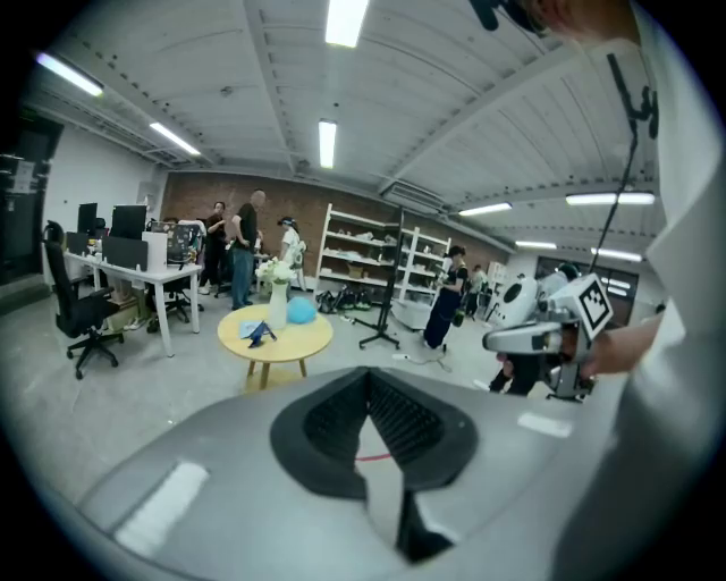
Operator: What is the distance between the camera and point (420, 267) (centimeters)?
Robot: That's 403.1 centimeters.
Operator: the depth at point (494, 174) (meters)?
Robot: 2.006 meters.
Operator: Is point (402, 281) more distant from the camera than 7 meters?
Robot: nope
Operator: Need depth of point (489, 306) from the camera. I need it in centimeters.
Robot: Point (489, 306) sits about 462.9 centimeters away.
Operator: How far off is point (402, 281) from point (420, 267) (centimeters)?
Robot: My estimate is 60.6 centimeters.
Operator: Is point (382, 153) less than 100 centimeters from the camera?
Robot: nope
